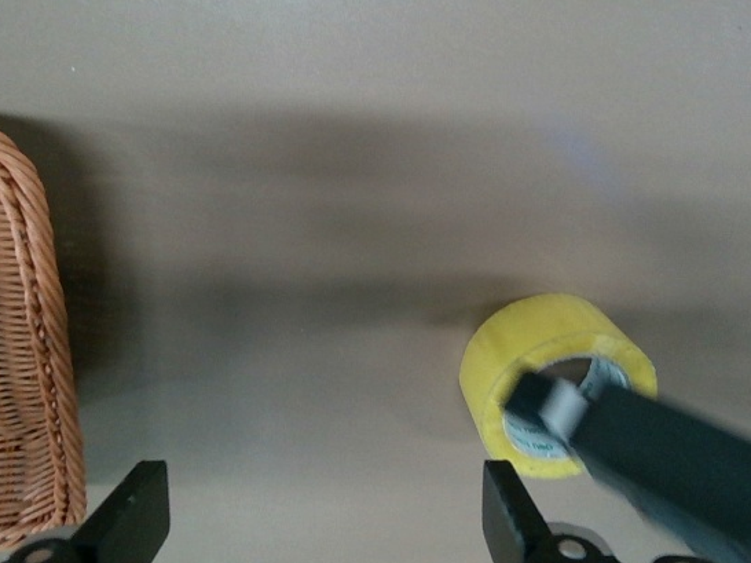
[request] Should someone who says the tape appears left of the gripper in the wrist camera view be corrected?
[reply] yes
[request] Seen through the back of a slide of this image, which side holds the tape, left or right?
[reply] left
